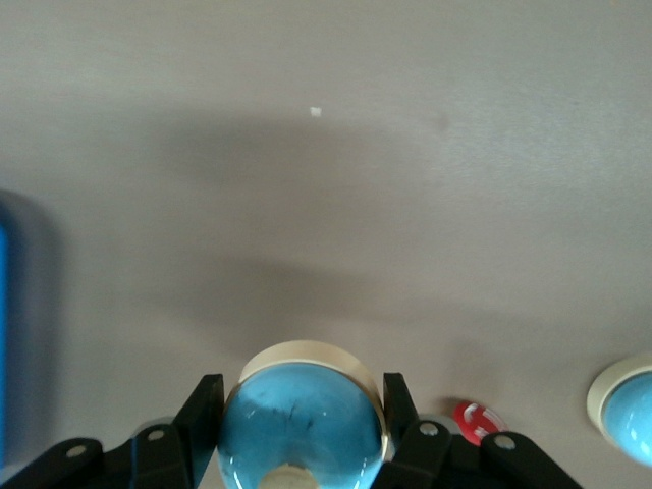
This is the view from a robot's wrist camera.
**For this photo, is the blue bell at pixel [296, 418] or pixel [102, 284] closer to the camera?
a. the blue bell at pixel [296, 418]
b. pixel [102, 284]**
a

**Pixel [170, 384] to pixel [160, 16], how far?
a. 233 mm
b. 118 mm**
a

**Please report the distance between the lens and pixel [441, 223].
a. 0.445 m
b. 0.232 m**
b

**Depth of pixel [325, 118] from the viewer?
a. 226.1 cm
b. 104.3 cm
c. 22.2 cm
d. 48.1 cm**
c

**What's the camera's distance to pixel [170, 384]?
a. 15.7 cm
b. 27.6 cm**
b

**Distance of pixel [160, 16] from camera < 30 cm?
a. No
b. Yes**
b

